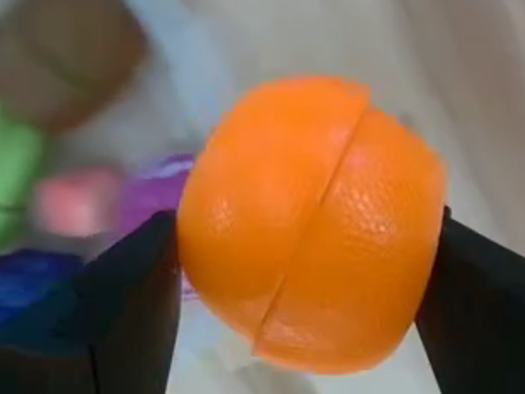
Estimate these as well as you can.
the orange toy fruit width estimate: 4 cm
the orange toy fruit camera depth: 8 cm
